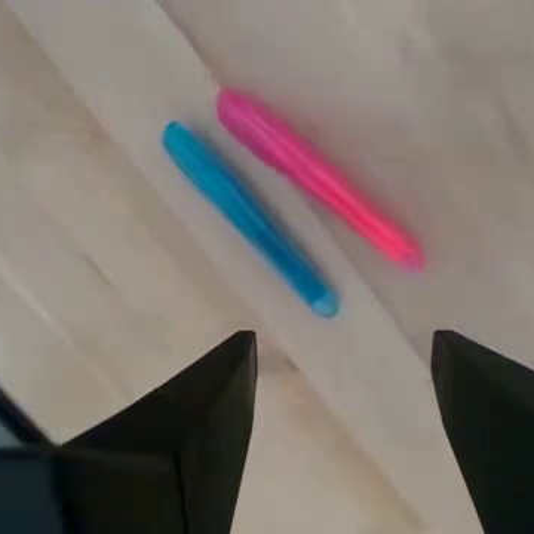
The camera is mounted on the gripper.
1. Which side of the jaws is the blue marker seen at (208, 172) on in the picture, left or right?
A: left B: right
A
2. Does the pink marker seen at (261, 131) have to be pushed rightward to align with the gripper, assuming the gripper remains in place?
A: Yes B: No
A
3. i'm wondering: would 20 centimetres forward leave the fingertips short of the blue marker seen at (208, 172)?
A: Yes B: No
B
